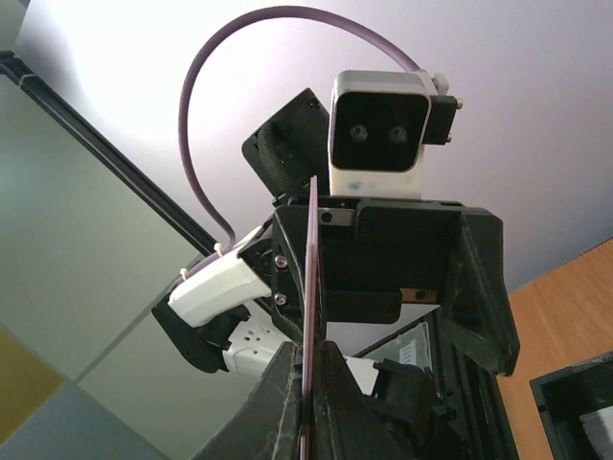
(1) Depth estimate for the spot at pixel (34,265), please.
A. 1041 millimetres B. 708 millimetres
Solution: A
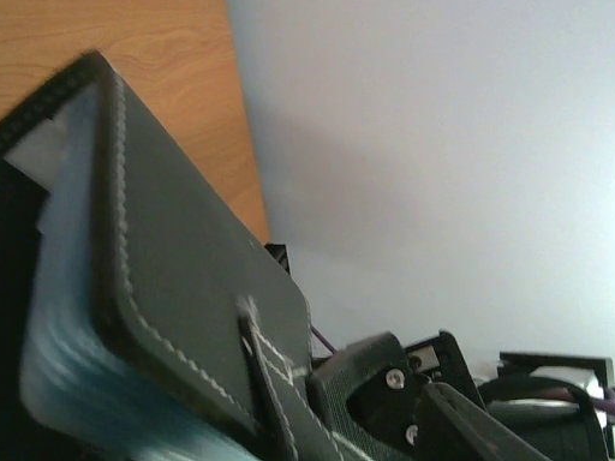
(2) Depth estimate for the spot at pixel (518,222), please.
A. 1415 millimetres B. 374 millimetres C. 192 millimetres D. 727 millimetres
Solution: D
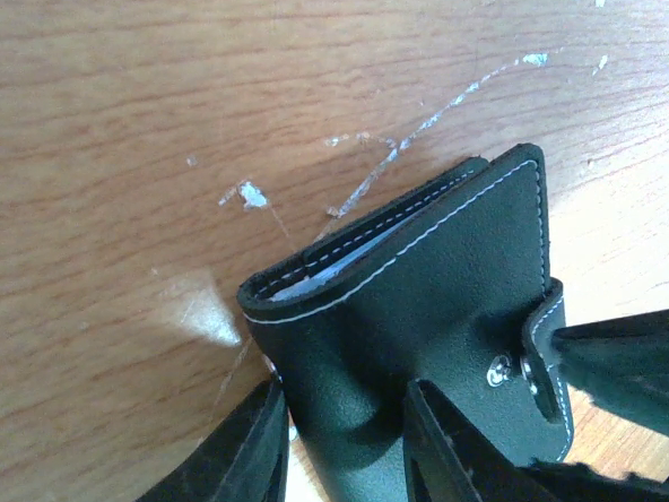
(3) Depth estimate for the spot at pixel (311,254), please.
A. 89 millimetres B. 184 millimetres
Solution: A
